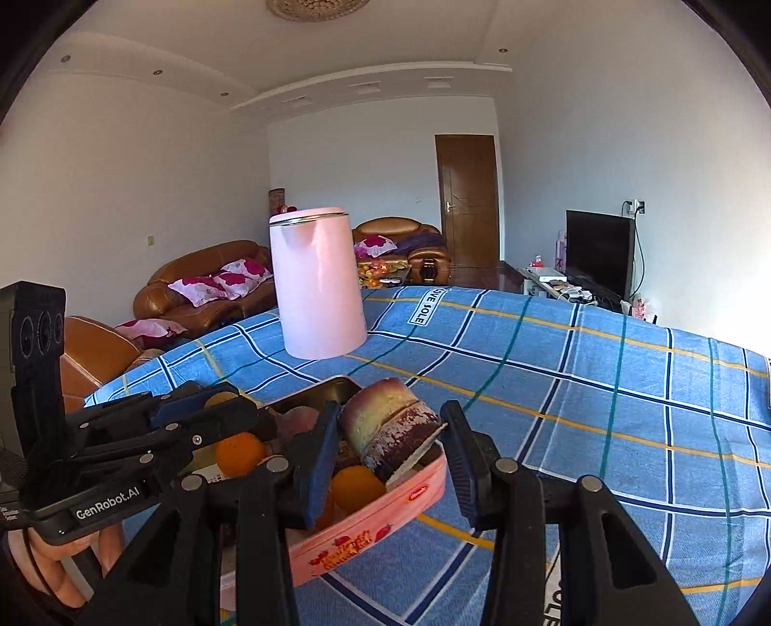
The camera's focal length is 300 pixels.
[request] To tow the small orange fruit at x=239, y=453 closer to the centre of the photo, which side of it should the rope be tied to, left or right?
[reply] right
[request] Left or right: which direction should I push the small orange fruit at x=239, y=453 to close its gap with the photo's centre line?
[reply] right
